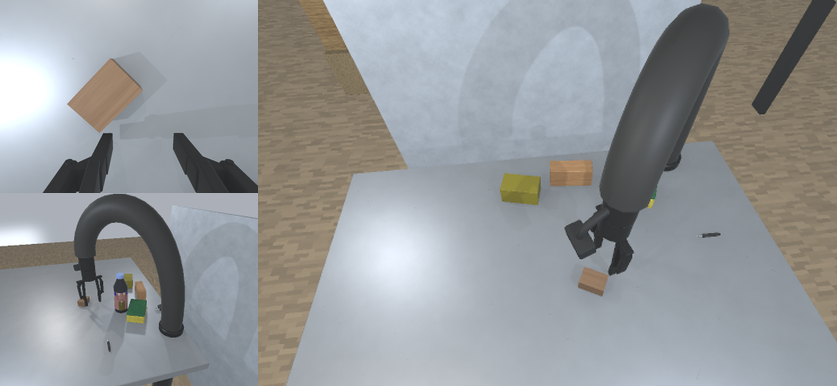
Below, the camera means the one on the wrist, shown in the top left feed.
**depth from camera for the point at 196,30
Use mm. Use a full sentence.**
Seen from the camera, the point at 196,30 lies at a depth of 143mm.

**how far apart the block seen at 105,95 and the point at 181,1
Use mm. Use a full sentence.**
distance from the block seen at 105,95 to the point at 181,1 is roughly 100mm

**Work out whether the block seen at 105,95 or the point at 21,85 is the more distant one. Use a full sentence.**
Of the block seen at 105,95 and the point at 21,85, the one with the larger depth is the point at 21,85.

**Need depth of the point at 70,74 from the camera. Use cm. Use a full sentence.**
The camera is separated from the point at 70,74 by 15.1cm.

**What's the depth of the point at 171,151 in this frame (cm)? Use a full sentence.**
The point at 171,151 is at a depth of 16.7cm.

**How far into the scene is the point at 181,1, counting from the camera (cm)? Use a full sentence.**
From the viewpoint of this photo, the point at 181,1 is 13.8cm away.

